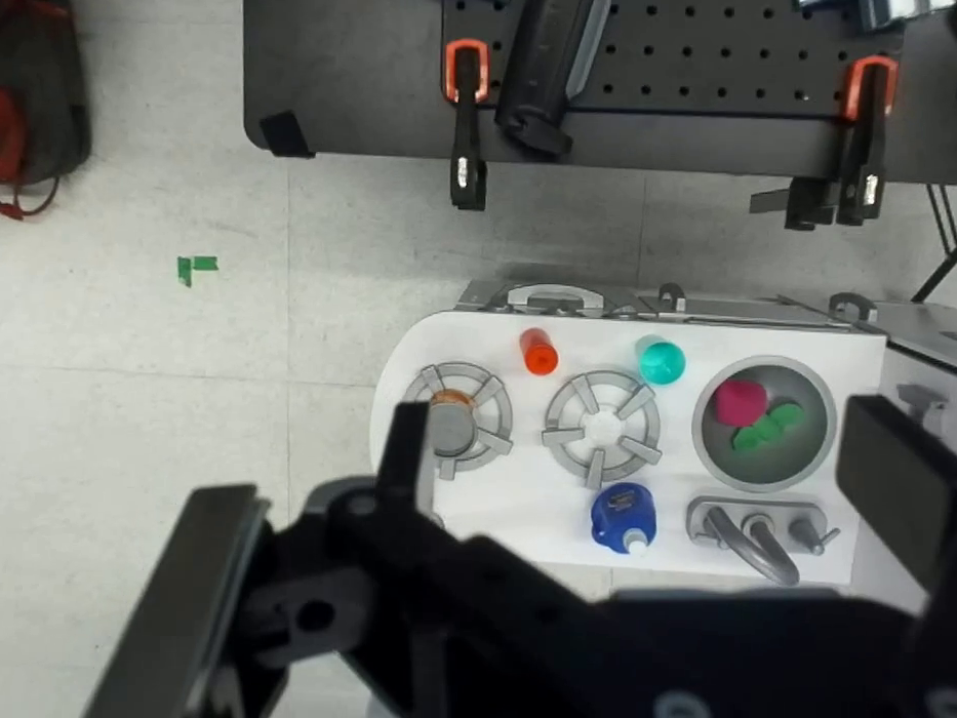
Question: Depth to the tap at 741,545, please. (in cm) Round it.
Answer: 82 cm

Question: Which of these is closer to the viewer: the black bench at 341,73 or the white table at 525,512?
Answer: the black bench

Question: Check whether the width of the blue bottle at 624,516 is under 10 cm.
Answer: yes

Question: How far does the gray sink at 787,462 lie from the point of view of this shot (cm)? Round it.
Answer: 87 cm

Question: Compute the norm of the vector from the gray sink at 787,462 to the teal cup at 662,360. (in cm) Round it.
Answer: 20 cm

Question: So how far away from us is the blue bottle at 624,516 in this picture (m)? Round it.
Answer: 0.84 m

